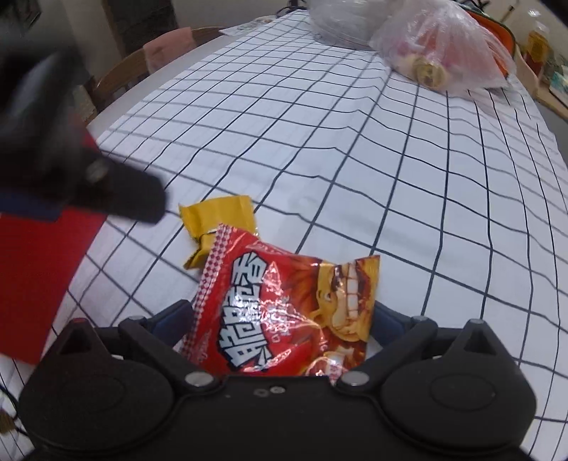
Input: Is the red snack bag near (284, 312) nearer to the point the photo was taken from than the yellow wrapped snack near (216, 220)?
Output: Yes
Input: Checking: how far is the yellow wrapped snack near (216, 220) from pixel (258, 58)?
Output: 0.379 meters
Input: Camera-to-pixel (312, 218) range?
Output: 0.193 meters
